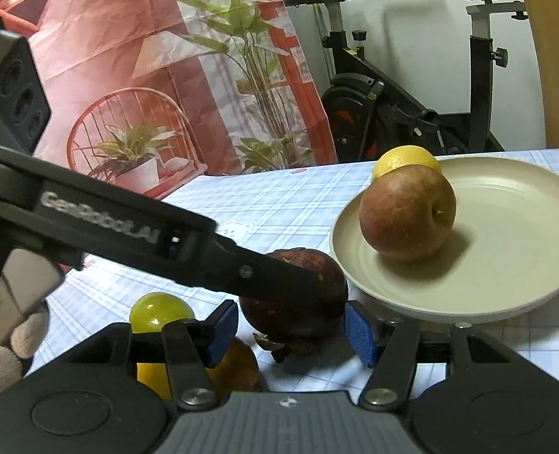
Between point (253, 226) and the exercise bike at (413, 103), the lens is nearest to point (253, 226).
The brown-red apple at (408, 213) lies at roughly 0.17 m from the camera.
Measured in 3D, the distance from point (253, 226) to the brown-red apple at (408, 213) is 0.21 m.
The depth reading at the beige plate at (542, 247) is 0.15 m.
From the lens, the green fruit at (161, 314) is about 0.19 m away.
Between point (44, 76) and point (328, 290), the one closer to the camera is point (328, 290).
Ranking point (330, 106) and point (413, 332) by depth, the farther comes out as point (330, 106).
